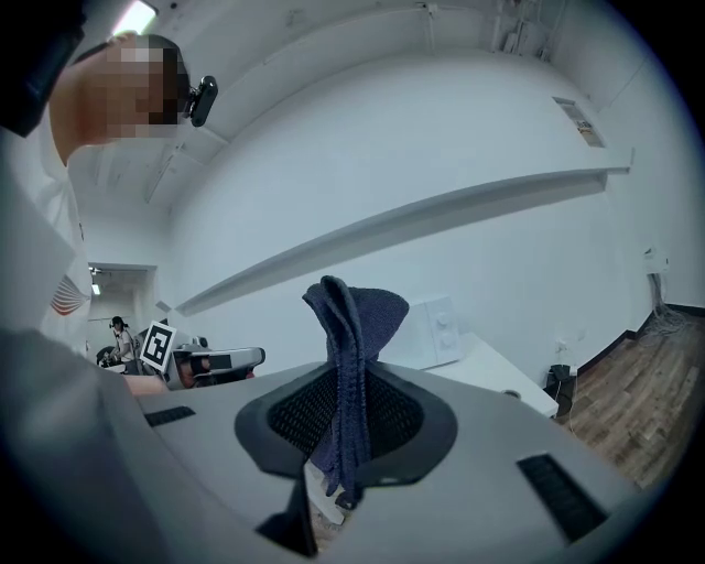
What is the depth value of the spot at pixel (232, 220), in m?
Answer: The spot at pixel (232, 220) sits about 1.219 m away.
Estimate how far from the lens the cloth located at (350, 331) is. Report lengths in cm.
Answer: Maybe 9.8 cm.
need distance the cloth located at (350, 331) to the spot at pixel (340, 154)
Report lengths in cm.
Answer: About 118.7 cm apart.
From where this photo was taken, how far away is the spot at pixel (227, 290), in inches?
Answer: It's about 57.4 in away.
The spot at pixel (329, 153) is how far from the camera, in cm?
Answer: 95.3 cm or so.
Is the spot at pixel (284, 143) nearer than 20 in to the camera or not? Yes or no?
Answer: no
